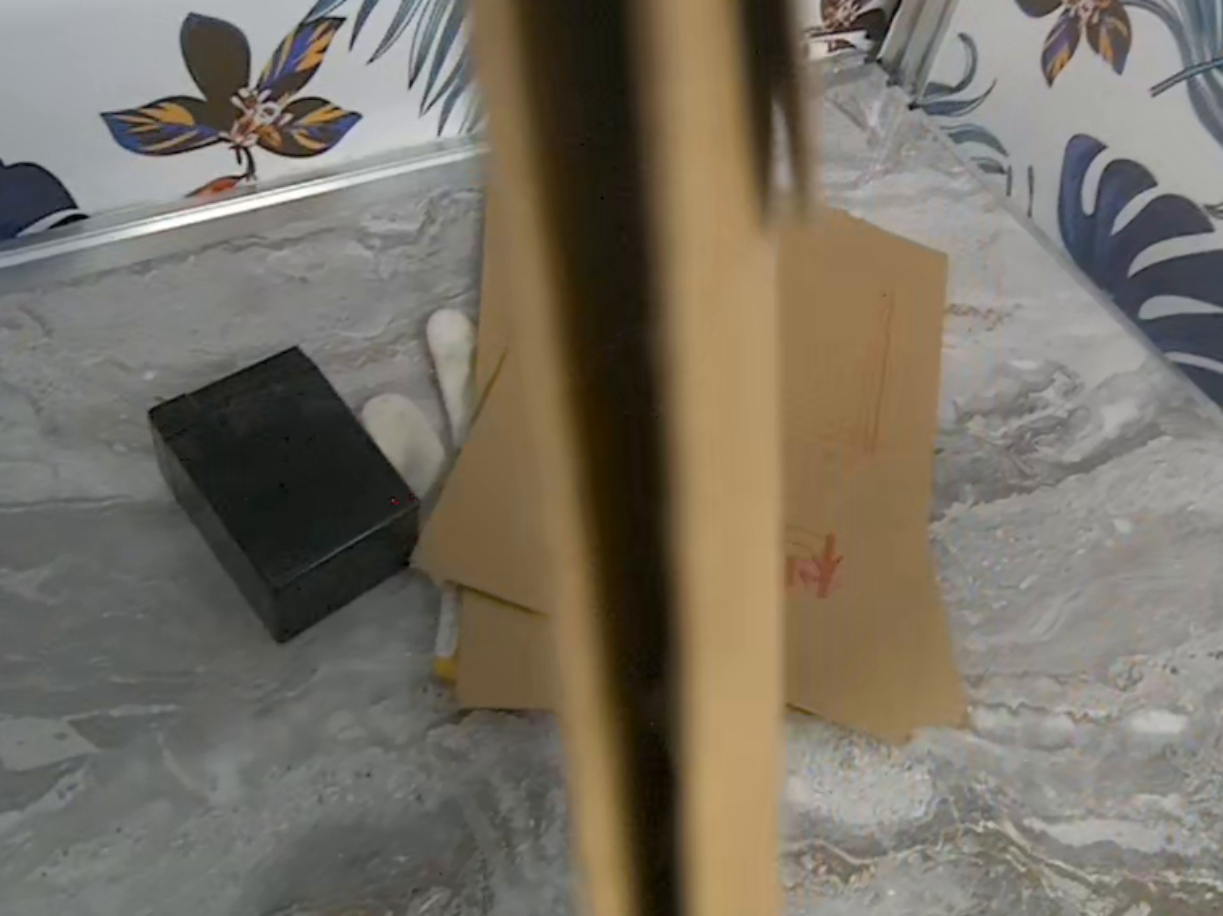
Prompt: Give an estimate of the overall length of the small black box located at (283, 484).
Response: Estimated 11.1 centimetres.

